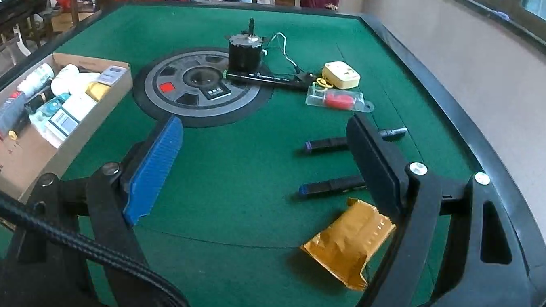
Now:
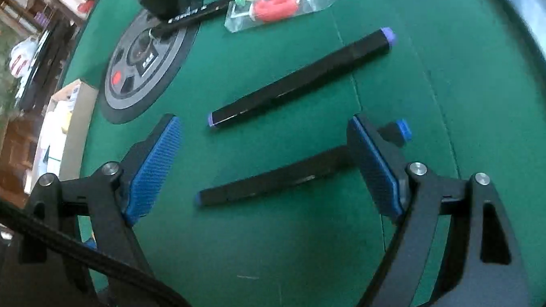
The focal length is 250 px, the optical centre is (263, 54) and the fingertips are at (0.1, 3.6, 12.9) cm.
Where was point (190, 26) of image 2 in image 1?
[264, 86]
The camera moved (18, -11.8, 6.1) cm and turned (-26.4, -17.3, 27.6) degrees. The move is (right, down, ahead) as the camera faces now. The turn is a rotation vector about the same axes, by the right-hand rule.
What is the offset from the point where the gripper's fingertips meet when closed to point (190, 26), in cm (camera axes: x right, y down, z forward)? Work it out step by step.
Same point in image 1: (264, 86)
Lens distortion: small
With the camera's turn undone = (264, 86) rotated by (26.4, 17.3, -27.6) degrees = (329, -55)
Disparity in x = 329 − 190 = 139 px
Pixels from centre = 329 − 263 = 66 px
Depth = (focal length × move right − pixels from centre × move ahead) / disparity = (250 × 18 − 66 × 6.1) / 139 = (4500 − 402.6) / 139 = 4097.4 / 139 = 29.5 cm
Right of the camera ≈ -8.9 cm
Down from the camera ≈ -3.4 cm
From the fingertips = (right, down, depth) − fingertips = (-8.9, -3.4, 29.5) − (0.1, 3.6, 12.9) = (-9.0, -7.0, 16.6) cm
Would the fingertips close on that exact spot? no
